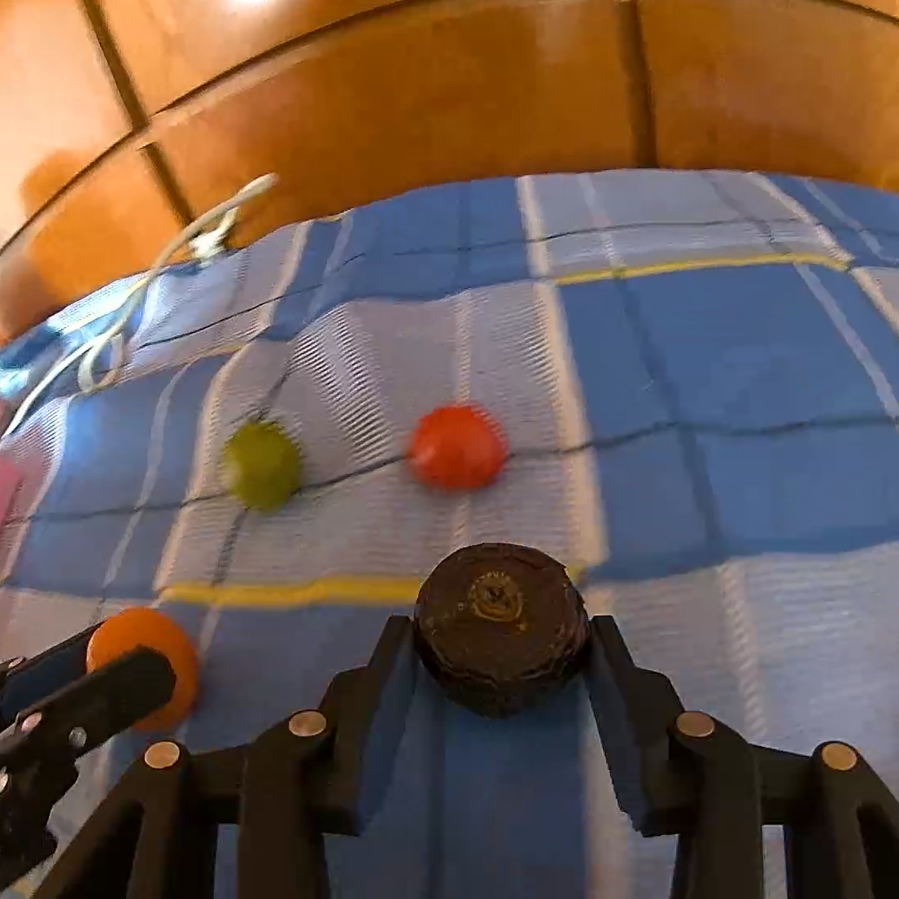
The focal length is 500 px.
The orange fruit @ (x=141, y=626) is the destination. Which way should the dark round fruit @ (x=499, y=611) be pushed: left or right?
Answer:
left
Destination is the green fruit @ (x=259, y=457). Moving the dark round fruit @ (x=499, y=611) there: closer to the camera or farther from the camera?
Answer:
farther
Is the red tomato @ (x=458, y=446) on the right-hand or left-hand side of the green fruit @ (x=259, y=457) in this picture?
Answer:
right
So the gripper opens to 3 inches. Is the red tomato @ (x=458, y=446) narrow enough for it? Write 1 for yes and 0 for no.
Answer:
1
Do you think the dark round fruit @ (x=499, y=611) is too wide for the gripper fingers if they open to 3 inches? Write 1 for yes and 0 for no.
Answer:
0
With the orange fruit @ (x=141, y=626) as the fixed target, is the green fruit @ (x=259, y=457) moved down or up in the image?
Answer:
down
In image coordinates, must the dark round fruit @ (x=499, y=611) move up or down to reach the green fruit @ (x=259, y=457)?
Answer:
up
